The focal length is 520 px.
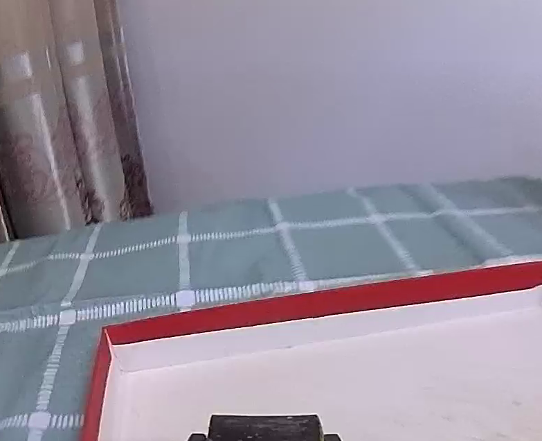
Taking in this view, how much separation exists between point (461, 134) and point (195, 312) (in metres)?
1.010

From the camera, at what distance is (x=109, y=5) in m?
1.051

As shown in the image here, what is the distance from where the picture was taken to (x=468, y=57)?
107.8cm

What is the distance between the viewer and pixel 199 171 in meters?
1.245

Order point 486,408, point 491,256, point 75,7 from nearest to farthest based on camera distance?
1. point 486,408
2. point 491,256
3. point 75,7

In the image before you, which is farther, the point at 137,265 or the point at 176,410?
the point at 137,265

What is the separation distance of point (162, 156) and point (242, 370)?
3.302 ft

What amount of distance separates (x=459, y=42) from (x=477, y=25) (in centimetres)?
6.2

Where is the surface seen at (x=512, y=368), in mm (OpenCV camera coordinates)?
(149, 85, 283)

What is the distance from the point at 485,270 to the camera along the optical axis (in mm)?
326

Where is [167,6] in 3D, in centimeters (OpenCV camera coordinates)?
(-22.6, -49.2, 109.1)

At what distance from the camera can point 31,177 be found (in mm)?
767

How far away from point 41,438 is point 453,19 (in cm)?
111.6

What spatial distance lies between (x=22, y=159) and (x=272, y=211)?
1.549 feet

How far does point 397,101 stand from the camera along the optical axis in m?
1.133

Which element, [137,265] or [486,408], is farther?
[137,265]

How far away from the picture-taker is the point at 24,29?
69.7 centimetres

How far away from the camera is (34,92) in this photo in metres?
0.729

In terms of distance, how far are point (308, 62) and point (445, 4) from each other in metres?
0.336

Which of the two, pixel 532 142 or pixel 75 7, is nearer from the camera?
pixel 75 7

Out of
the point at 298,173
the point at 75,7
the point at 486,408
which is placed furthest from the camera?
the point at 298,173

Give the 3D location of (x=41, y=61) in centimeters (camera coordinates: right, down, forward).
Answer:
(-35.8, -26.7, 74.5)

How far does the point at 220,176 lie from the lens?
1246 millimetres
